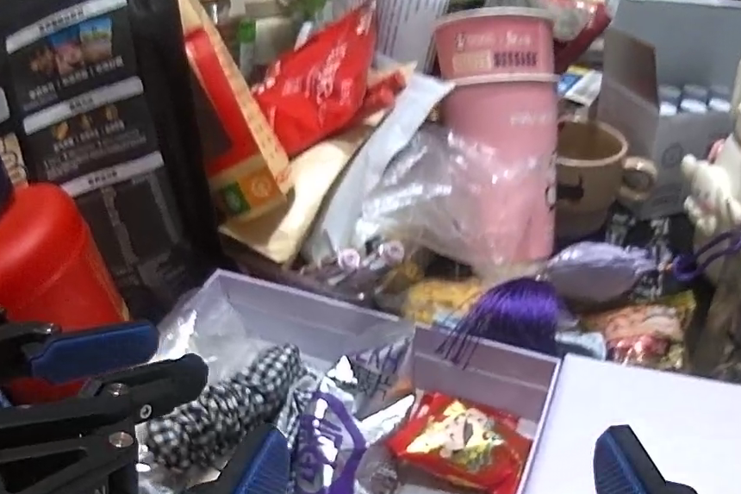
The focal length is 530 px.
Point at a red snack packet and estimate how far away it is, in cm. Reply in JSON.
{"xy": [469, 445], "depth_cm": 23.5}
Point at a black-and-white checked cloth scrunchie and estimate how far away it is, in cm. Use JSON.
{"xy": [205, 429], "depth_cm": 20.5}
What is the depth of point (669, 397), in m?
0.230
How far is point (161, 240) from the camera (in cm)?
31.1
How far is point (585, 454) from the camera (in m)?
0.215
